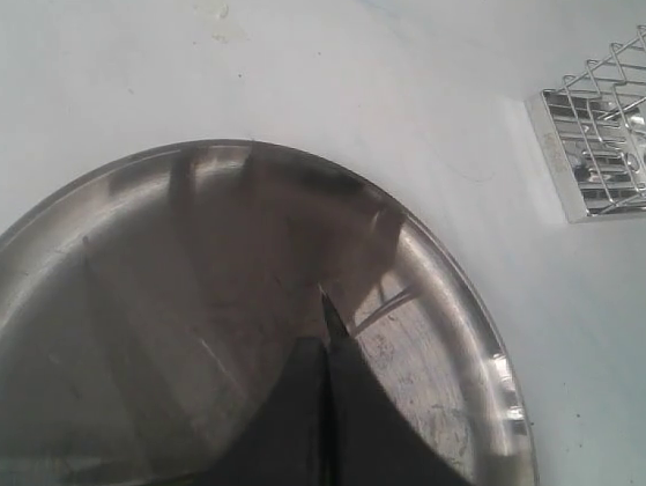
Q: If you measured from the camera, would the spot at 292,274 or the spot at 549,125 be closer? Reply in plain English.
A: Of the spot at 292,274 and the spot at 549,125, the lower depth value goes to the spot at 292,274.
Q: hey which is further back, the plate located at 184,277 or the spot at 514,230
Reply in plain English.
A: Measured from the camera, the farther of the plate located at 184,277 and the spot at 514,230 is the spot at 514,230.
Q: Is the spot at 576,260 less than 0.9 metres from the camera? Yes or no?
A: Yes
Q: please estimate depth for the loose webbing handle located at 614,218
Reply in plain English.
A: I can't see the loose webbing handle here.
